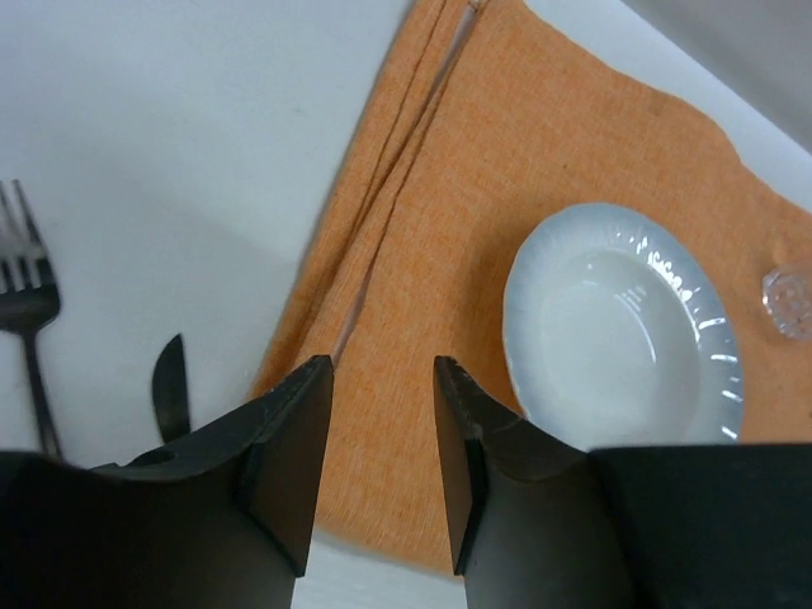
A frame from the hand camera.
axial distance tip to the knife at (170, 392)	3.0cm
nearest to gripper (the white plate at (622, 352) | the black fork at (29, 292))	The black fork
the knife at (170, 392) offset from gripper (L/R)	Left: 10.1cm
